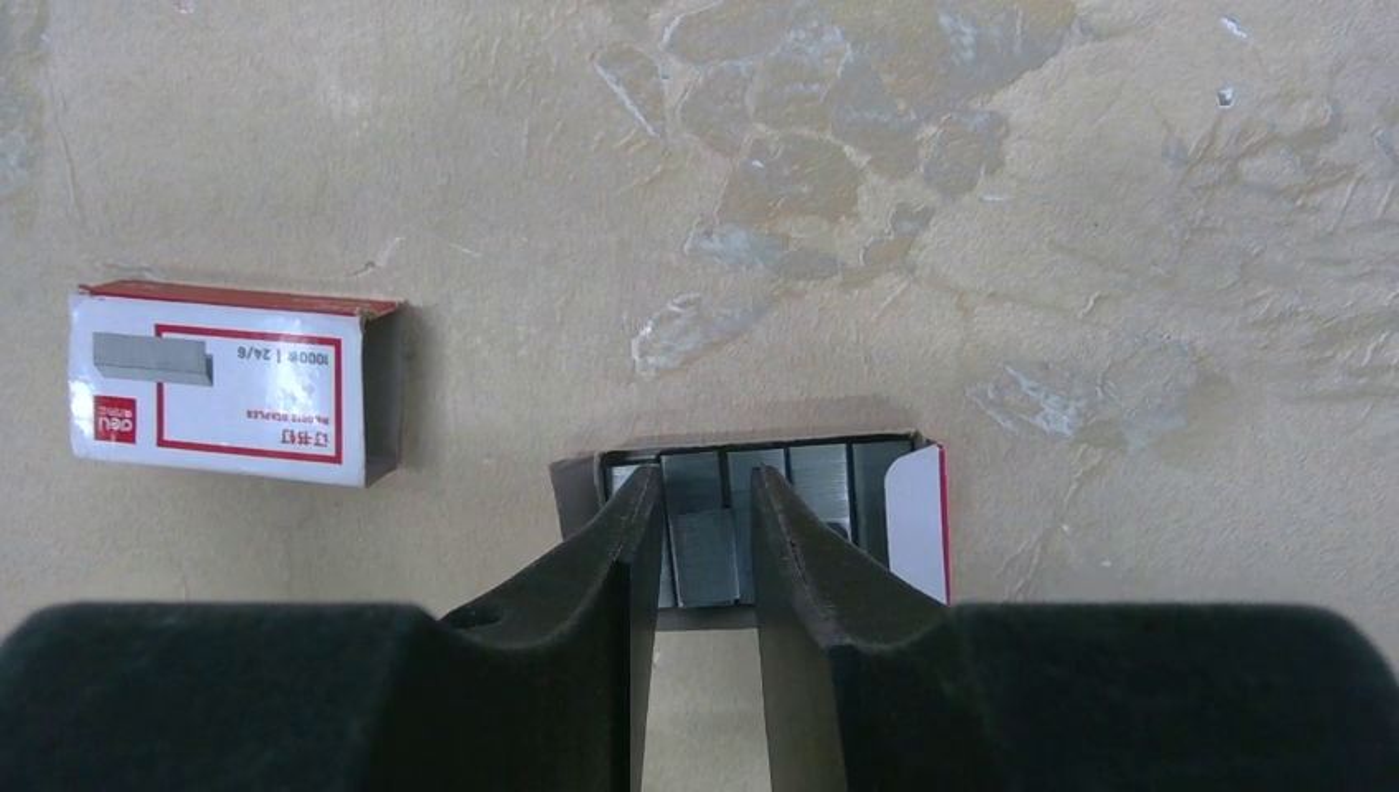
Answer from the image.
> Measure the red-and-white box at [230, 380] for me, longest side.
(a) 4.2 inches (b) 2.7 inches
b
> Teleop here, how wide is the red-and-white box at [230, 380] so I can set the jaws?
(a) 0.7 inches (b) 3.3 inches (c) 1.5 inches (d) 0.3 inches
c
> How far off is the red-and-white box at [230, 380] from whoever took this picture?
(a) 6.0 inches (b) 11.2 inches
a
